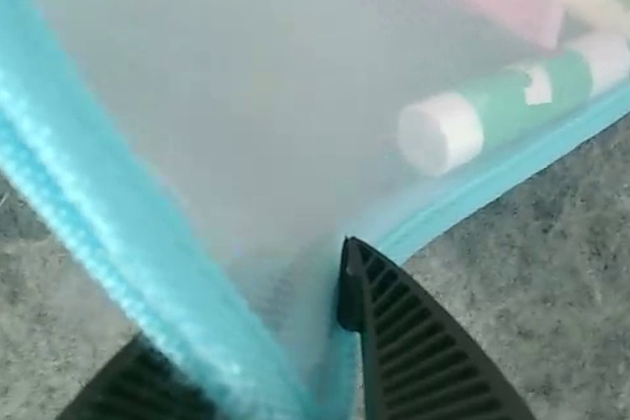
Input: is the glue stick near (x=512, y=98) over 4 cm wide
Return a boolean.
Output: False
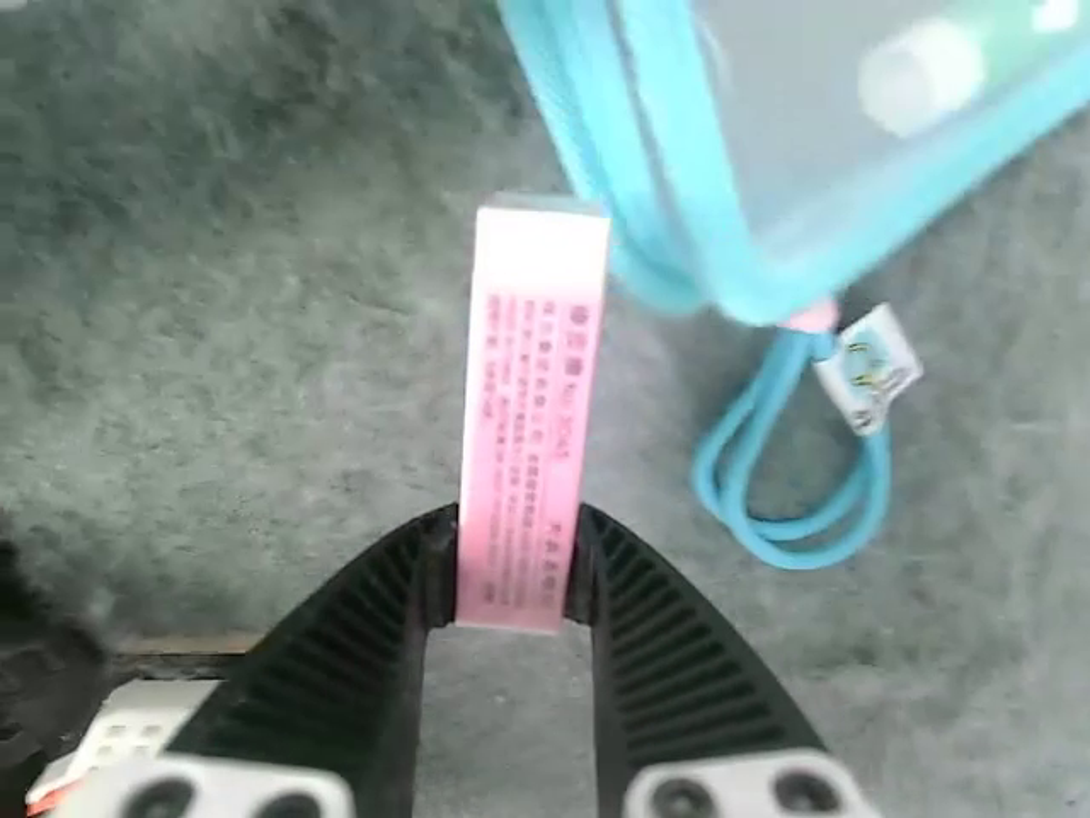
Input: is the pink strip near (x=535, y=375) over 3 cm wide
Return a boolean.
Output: False
